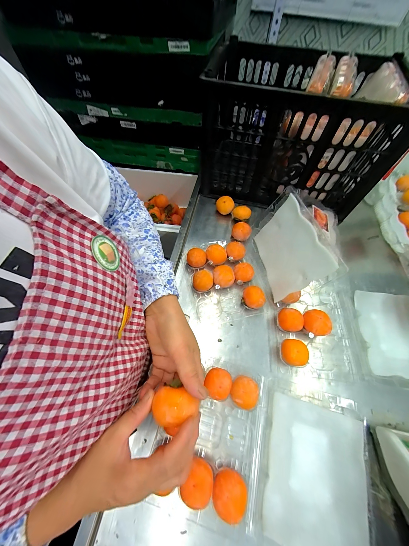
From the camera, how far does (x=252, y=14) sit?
691 mm

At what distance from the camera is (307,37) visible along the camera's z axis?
0.707 m

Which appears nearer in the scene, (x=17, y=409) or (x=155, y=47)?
(x=17, y=409)

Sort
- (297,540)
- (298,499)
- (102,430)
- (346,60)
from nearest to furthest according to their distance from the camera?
(102,430), (297,540), (298,499), (346,60)

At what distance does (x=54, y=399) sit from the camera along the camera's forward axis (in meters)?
0.145

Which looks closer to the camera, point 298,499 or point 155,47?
point 298,499

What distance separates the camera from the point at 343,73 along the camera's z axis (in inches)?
18.71

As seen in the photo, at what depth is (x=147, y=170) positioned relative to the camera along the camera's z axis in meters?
0.780

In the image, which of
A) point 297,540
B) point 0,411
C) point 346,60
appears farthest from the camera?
point 346,60

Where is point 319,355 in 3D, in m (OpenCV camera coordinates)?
(0.254, 0.181, 0.415)

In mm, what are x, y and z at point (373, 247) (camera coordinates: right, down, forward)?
(530, -80, 593)

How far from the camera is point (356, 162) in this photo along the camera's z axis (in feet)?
1.527

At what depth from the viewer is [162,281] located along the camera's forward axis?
0.265 meters

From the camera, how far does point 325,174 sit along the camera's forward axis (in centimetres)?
50.5

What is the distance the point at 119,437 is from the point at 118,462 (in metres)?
0.021

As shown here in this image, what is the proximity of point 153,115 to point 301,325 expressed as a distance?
791 millimetres

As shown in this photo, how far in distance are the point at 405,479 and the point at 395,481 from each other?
0.019m

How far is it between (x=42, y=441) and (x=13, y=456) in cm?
1.6

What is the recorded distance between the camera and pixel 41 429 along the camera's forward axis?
5.40 inches

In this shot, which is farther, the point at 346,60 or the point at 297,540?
the point at 346,60

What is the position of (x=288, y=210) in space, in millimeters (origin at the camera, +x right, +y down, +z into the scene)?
(185, -137, 413)

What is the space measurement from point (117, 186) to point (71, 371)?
24.5cm

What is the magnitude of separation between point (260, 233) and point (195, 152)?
0.448 m
